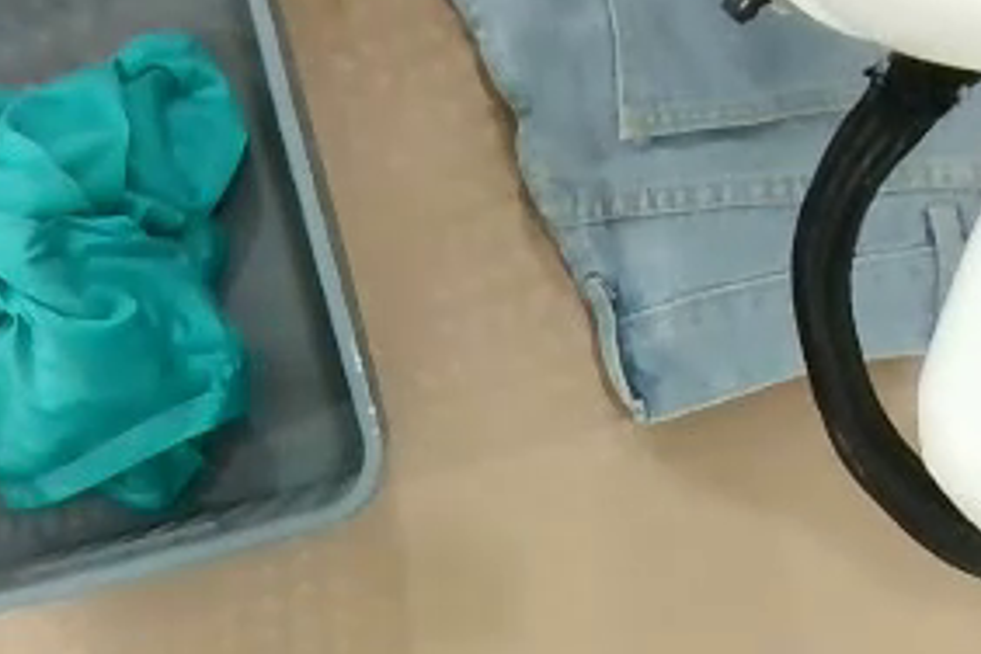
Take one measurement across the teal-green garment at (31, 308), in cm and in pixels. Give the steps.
Real size ≈ 16.1 cm
Edge pixels: (31, 88), (31, 506)
Size in pixels = 506 − 88 = 418 px
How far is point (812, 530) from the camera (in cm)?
50.6
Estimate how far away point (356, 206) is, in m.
0.52
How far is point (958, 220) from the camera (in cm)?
46.6
